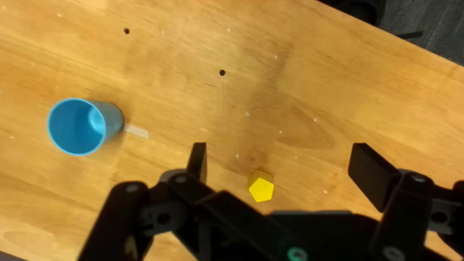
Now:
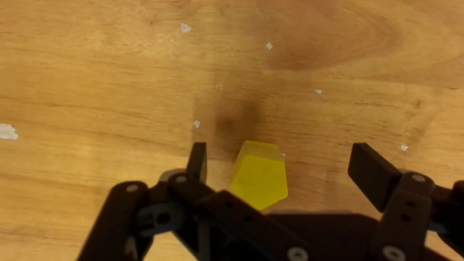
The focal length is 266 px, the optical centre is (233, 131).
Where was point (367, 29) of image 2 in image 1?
[322, 138]
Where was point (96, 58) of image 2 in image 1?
[202, 113]
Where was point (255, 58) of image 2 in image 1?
[272, 135]
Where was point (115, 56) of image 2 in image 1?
[211, 115]
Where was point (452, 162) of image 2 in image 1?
[344, 204]
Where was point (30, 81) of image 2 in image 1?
[166, 113]
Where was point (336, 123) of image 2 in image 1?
[299, 173]
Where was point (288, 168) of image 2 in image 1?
[272, 187]
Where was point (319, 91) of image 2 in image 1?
[296, 157]
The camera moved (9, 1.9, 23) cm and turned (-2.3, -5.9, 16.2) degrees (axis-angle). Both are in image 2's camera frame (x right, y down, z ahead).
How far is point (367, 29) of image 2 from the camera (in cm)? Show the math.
In image 1: (322, 138)
Lens distortion: small
Without the rotation = (322, 138) rotated by (2.3, 5.9, -16.2) degrees = (350, 97)
Shift in y = 97 - 29 = 68 px
Pixels from centre = 97 - 131 = -34 px
Depth = (focal length * move down - pixels from centre * move ahead) / shift = (266 * 1.9 - (-34) * 23) / 68 = (505.4 - (-782)) / 68 = 1287.4 / 68 = 18.9 cm
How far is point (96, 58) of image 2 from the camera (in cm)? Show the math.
In image 1: (202, 113)
Lens distortion: small
Without the rotation = (202, 113) rotated by (2.3, 5.9, -16.2) degrees = (224, 108)
Shift in x = 224 - 96 = 128 px
Pixels from centre = 224 - 233 = -9 px
Depth = (focal length * move right - pixels from centre * move ahead) / shift = (266 * 9 - (-9) * 23) / 128 = (2394 - (-207)) / 128 = 2601 / 128 = 20.3 cm
